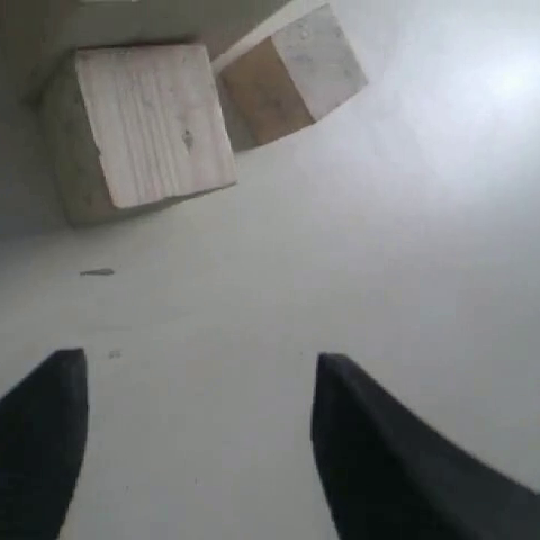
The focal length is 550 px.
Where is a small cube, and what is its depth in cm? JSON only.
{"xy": [132, 118], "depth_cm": 17.8}
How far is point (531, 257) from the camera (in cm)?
35.8
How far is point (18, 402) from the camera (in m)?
0.09
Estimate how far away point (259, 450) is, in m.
0.25
